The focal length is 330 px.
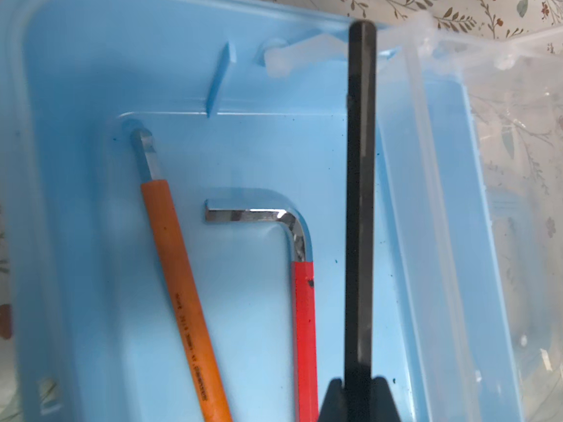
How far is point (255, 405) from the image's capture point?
0.16 m

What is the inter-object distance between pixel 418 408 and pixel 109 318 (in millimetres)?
169

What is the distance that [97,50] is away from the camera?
0.12 m

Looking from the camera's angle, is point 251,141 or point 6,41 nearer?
point 6,41

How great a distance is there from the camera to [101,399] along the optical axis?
0.15 metres

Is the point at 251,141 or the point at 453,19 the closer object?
the point at 251,141

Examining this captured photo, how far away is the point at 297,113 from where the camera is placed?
182 mm

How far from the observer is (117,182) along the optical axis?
0.507 ft

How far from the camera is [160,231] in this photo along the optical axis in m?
0.15

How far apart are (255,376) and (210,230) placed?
68mm

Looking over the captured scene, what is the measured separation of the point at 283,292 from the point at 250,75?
0.10 meters

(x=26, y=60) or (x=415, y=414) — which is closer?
(x=26, y=60)

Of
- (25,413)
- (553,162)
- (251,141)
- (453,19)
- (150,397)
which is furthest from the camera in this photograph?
(553,162)

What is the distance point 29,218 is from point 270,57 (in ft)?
0.26

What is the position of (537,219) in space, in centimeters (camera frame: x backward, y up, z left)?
(-24.6, -0.7, -22.4)

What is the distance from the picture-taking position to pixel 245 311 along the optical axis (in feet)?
0.54

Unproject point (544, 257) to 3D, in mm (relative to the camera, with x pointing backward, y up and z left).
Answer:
(-244, -39, -229)

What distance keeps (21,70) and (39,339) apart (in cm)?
5.6

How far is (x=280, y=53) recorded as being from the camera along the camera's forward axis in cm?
11.9

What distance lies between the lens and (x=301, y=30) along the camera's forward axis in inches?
4.55

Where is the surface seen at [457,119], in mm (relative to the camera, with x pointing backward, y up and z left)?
(-134, 38, -79)

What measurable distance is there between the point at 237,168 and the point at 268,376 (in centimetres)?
9.6

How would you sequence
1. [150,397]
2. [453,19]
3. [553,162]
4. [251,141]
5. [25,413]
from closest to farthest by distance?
[25,413] → [150,397] → [251,141] → [453,19] → [553,162]
